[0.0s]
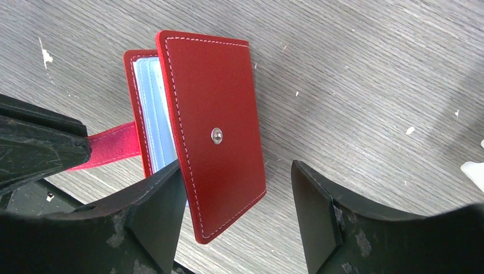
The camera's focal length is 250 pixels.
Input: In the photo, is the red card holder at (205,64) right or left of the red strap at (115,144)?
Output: Right.
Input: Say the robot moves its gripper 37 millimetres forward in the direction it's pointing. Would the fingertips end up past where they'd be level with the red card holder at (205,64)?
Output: Yes.
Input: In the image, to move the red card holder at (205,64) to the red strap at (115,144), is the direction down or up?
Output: Down.
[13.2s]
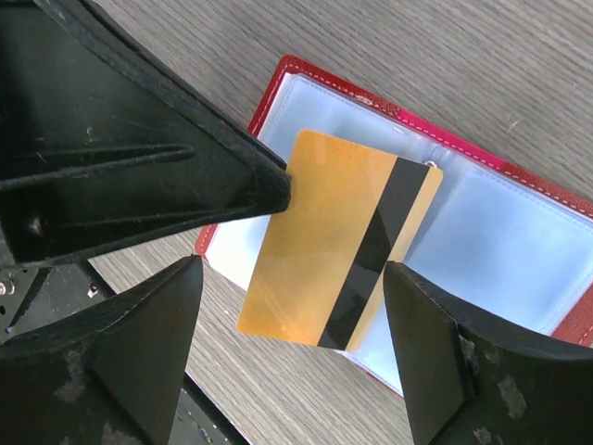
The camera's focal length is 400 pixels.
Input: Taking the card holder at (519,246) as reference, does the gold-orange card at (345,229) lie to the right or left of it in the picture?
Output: Left.
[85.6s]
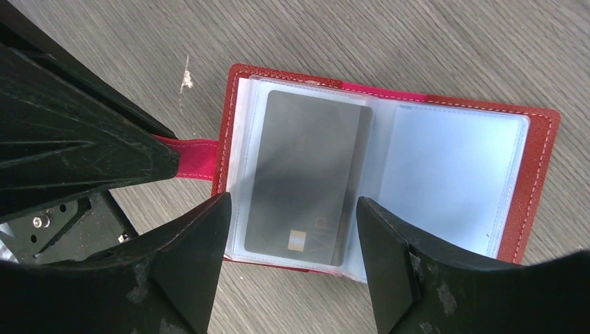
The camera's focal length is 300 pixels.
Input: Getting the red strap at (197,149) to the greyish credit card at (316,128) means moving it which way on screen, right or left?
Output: Right.
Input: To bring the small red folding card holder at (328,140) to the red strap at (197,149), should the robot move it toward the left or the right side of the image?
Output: Left.
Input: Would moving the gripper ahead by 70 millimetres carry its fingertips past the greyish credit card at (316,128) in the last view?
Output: Yes.
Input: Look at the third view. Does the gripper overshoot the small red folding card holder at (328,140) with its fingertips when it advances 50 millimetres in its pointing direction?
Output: Yes.
